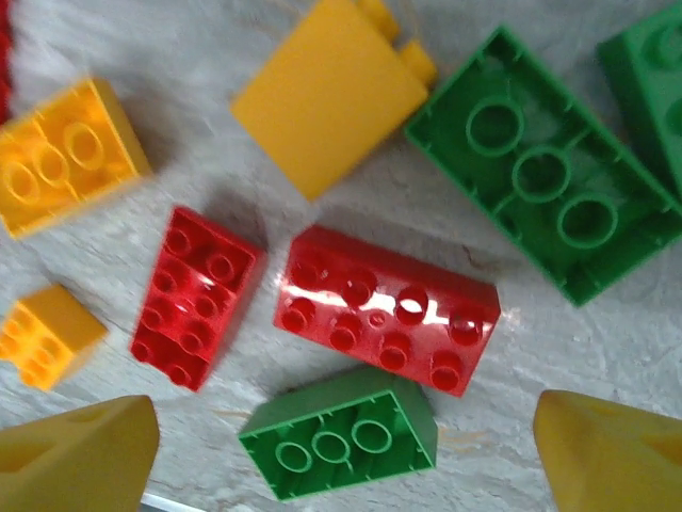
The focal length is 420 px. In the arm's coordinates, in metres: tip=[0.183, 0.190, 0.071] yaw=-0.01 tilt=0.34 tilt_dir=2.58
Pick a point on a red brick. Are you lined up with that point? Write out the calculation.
Red brick: pixel (386, 309)
Spot straight below the gripper: (378, 346)
Offset right in the image ≈ 0.002 m
Offset up in the image ≈ 0.011 m
Image right, in the arm's axes = (cos(yaw), sin(yaw)) = (cos(-0.01), sin(-0.01)) = (1.000, -0.010)
Image up, in the arm's axes = (-sin(yaw), cos(yaw)) = (0.010, 1.000)
Move = offset right × image right + offset up × image up = 0.002 × (1.000, -0.010) + 0.011 × (0.010, 1.000) = (0.002, 0.011) m
New position = tip + move = (0.183, 0.190) + (0.002, 0.011) = (0.185, 0.201) m
Distance to move = √(0.002² + 0.011²) = 0.011 m
Lined up (within 0.02 m)? 0.011 < 0.02, so yes
